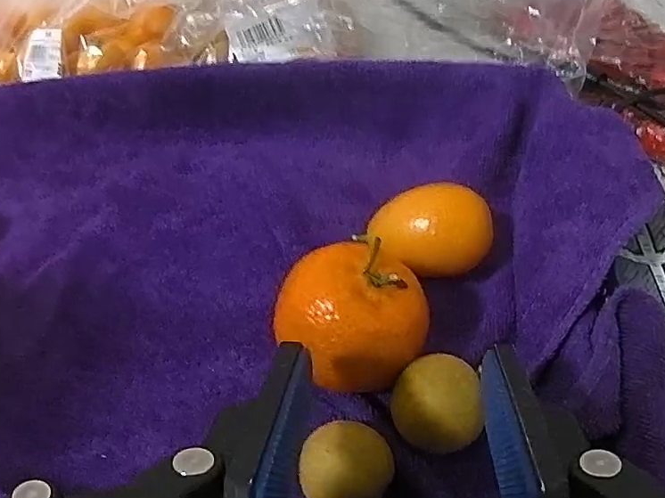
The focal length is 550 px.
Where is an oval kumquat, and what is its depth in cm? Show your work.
Location: (431, 229)
Edge pixels: (368, 230), (494, 230)
Apparent span = 494 - 368 = 126 px
Physical span ~ 4.1 cm
Distance from the camera = focal length * physical span / apparent span = 550 * 4.1 / 126 = 17.9 cm
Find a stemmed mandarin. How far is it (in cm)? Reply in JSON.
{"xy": [351, 318], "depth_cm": 14.1}
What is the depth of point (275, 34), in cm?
26.1
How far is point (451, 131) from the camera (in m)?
0.230
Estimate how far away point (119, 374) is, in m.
0.163
